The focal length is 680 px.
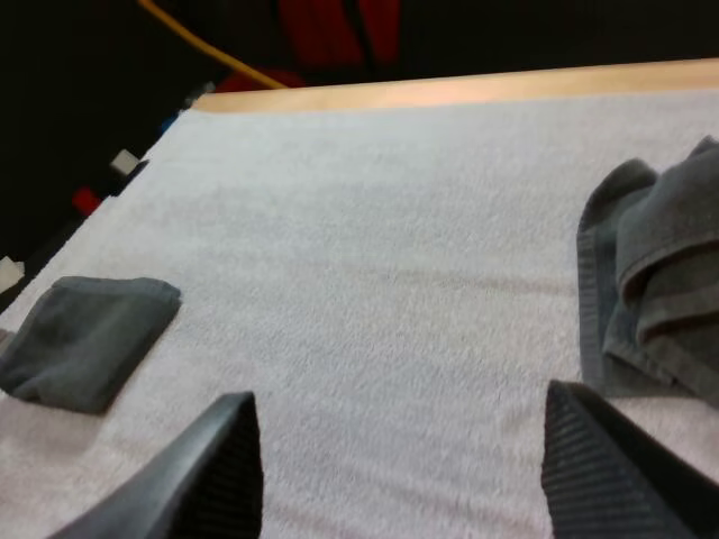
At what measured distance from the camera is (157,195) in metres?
0.88

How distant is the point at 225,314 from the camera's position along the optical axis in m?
0.67

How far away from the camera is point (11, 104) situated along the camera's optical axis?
1.13m

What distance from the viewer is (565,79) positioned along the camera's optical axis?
28.52 inches

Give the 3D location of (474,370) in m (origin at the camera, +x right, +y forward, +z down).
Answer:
(0.080, 0.511, 0.067)

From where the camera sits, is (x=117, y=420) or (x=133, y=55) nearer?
(x=117, y=420)

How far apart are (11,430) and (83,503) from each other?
0.15m

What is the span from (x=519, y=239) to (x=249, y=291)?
26.7 centimetres

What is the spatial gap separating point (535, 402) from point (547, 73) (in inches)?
16.53

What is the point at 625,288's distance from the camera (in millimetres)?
446

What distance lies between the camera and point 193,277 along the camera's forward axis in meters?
0.73

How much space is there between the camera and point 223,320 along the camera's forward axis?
66.1 centimetres

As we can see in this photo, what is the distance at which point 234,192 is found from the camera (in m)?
0.82

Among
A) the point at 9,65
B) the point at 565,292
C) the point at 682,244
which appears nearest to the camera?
the point at 682,244

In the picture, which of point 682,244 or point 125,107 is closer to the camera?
point 682,244

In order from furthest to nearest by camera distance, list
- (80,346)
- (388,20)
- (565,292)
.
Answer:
(388,20) > (80,346) > (565,292)

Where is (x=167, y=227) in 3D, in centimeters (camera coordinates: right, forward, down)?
(-23.7, 81.7, -6.3)

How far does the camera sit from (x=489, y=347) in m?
0.52

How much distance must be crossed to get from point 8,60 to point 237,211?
1.970 feet

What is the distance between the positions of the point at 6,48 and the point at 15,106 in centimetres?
9.0

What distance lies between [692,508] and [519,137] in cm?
64.5

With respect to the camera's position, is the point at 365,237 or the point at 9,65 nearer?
the point at 365,237

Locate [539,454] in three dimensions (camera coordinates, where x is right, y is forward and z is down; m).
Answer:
(0.112, 0.446, 0.113)
